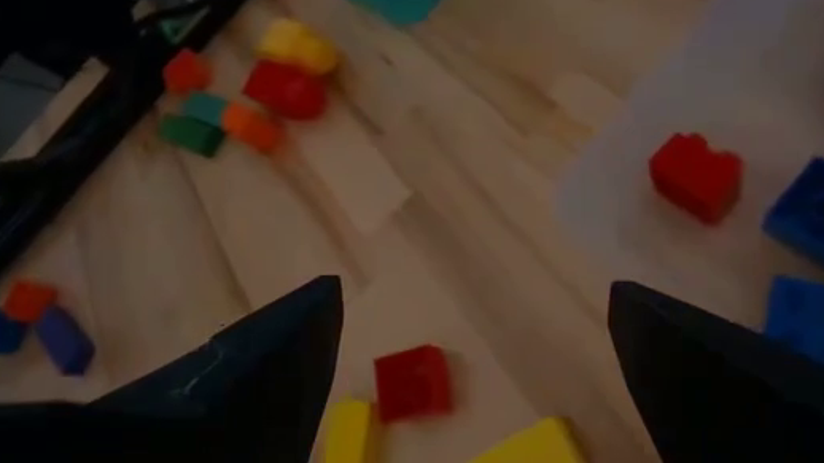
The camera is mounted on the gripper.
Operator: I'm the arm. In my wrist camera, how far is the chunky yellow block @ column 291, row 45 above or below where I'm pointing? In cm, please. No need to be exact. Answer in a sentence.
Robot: The TCP, moving up or down in the tool frame to center on the chunky yellow block @ column 291, row 45, needs to go 3 centimeters up.
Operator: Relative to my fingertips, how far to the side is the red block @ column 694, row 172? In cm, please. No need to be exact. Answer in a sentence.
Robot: Compared with the fingertips, the red block @ column 694, row 172 sits off to the side by 10 centimeters right.
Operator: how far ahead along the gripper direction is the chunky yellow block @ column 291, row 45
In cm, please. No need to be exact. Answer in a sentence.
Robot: Moving straight along its axis, the tool tip reaches the level of the chunky yellow block @ column 291, row 45 after 30 centimeters.
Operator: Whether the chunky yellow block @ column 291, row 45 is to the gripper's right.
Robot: No
